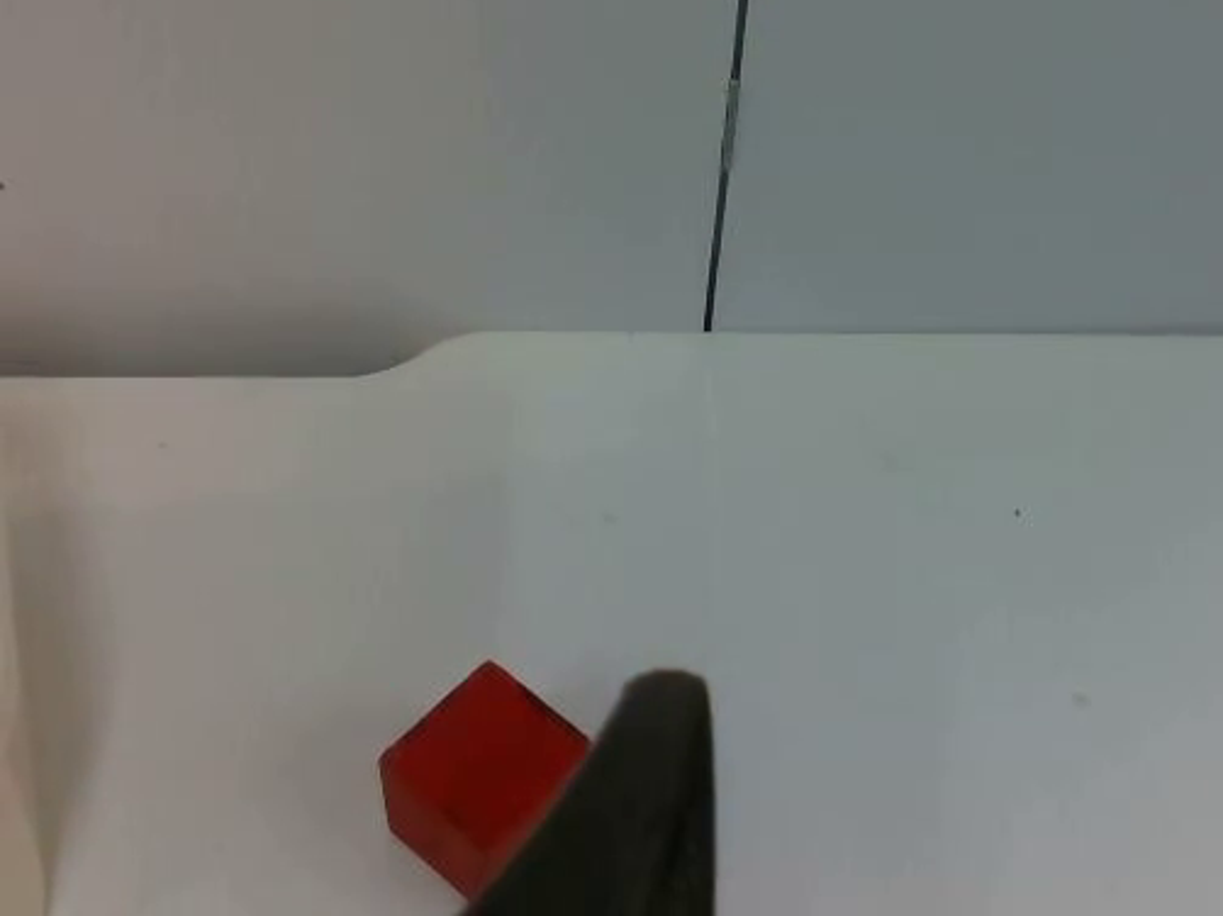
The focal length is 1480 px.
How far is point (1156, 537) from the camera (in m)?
0.647
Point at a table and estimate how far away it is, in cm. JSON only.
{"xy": [1024, 578], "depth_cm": 62.2}
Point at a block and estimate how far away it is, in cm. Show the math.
Position in the image: (483, 773)
Opposite edges: (409, 849), (535, 697)
Apparent size = √((535 - 409)² + (849 - 697)²) = 197 px
Physical size ≈ 6.5 cm
Depth = focal length · physical size / apparent size = 1480 · 6.5 / 197 = 48.8 cm
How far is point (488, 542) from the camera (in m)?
0.605
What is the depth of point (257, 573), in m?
0.580
